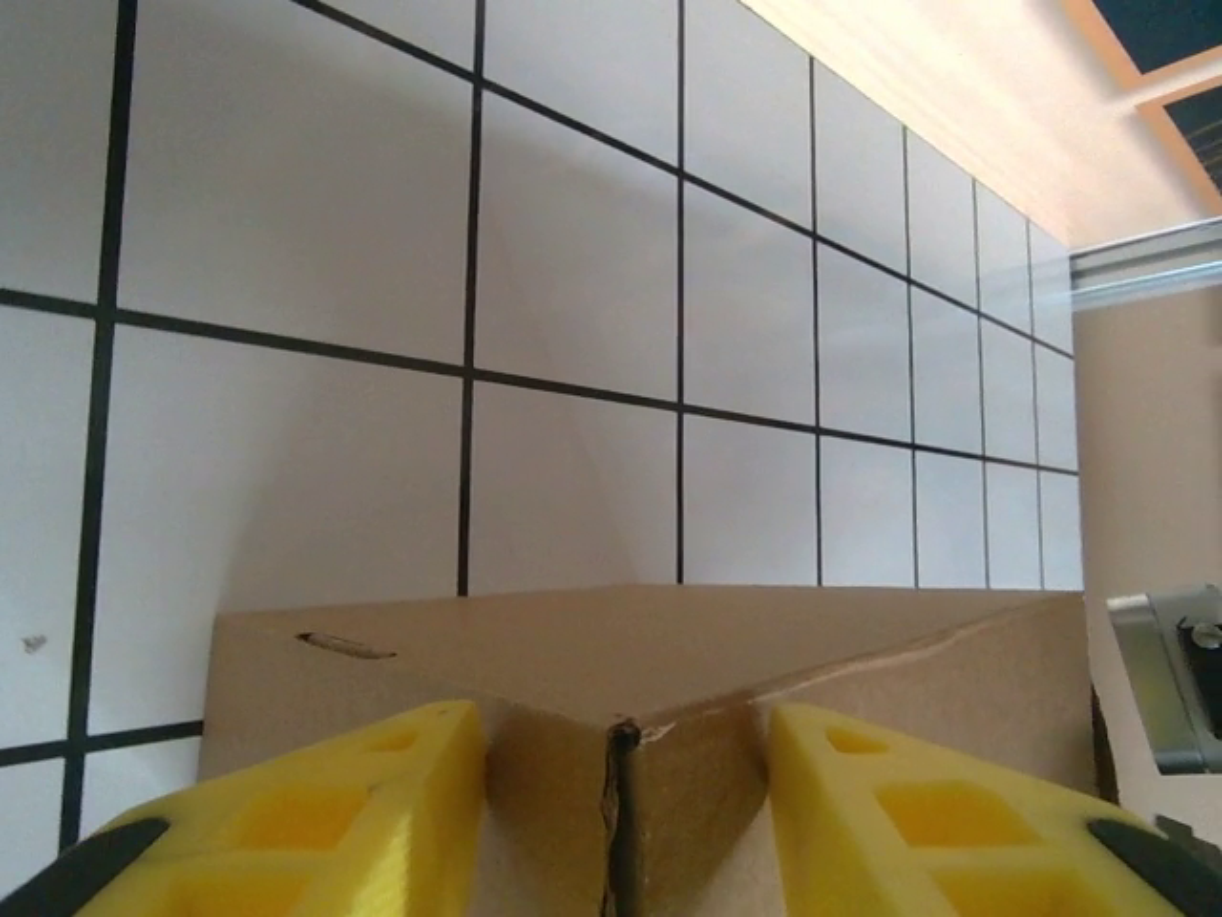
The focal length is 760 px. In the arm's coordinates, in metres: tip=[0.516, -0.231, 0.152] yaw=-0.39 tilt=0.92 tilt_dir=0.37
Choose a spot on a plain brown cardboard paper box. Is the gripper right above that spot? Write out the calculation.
Plain brown cardboard paper box: pixel (625, 698)
Going straight down, the gripper lands at: (618, 738)
Offset right in the image ≈ -0.002 m
Offset up in the image ≈ 0.006 m
Image right, in the arm's axes = (cos(yaw), sin(yaw)) = (cos(-0.39), sin(-0.39)) = (0.925, -0.380)
Image up, in the arm's axes = (-sin(yaw), cos(yaw)) = (0.380, 0.925)
Move = offset right × image right + offset up × image up = -0.002 × (0.925, -0.380) + 0.006 × (0.380, 0.925) = (0.000, 0.006) m
New position = tip + move = (0.516, -0.231) + (0.000, 0.006) = (0.516, -0.225) m
Length of the move = √(0.000² + 0.006²) = 0.006 m
Lined up (within 0.02 m)? 0.006 < 0.02, so yes
